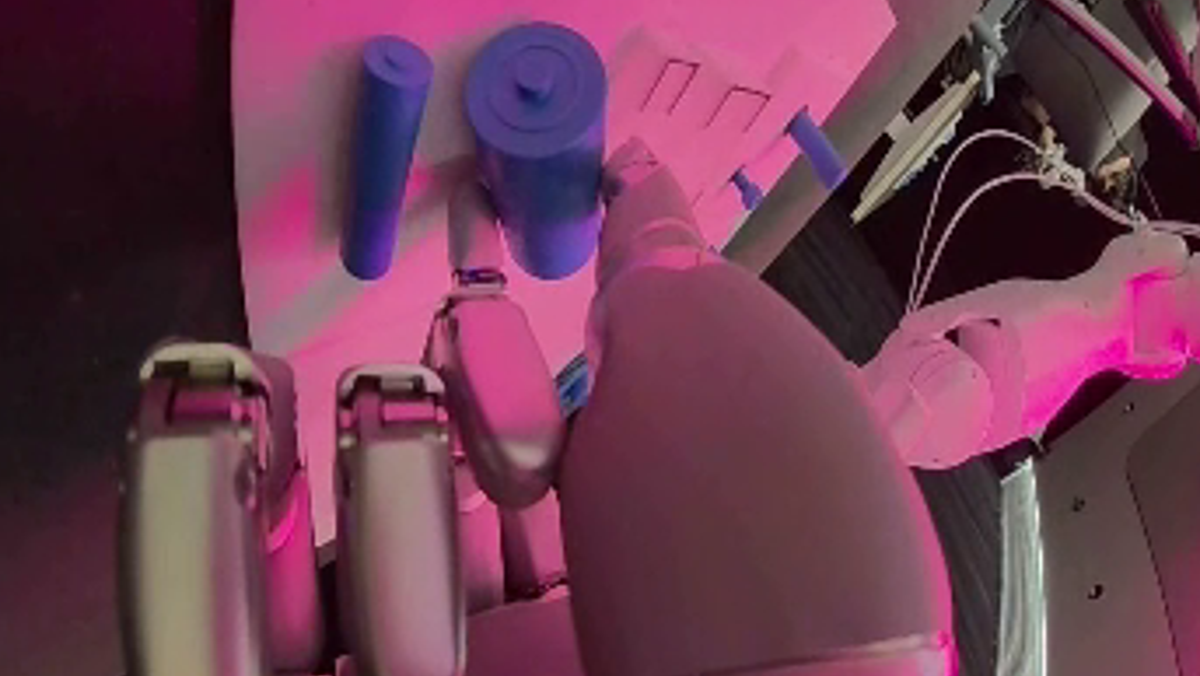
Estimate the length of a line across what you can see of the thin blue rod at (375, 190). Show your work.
Actual size: about 4.8 cm
Endpoints: (361, 278), (400, 40)
Size in the image = sqrt((400 - 361)^2 + (278 - 40)^2) = 241 px
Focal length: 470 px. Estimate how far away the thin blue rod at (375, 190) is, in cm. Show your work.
Depth = focal length * actual size / size in the image = 470 * 4.8 / 241 = 9.4 cm
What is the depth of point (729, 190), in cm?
28.3
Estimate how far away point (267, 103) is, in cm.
7.9
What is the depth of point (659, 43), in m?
0.13
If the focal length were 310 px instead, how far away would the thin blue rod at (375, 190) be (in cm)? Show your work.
Depth = focal length * actual size / size in the image = 310 * 4.8 / 241 = 6.2 cm
